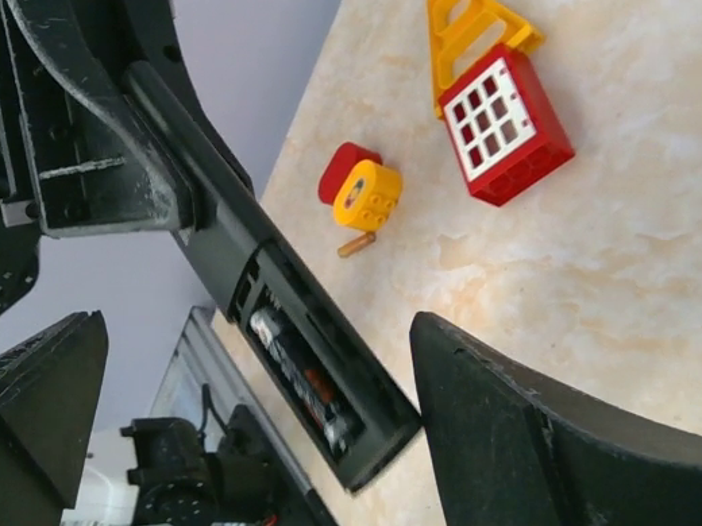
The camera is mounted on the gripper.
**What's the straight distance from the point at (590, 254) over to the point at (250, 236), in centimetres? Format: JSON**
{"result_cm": 27.6}

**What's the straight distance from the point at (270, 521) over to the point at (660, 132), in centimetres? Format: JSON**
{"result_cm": 44.1}

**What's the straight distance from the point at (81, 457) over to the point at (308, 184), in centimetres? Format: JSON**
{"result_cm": 53.8}

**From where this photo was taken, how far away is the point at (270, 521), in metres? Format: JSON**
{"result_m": 0.540}

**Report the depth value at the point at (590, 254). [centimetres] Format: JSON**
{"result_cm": 37.7}

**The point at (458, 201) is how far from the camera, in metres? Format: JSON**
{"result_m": 0.469}

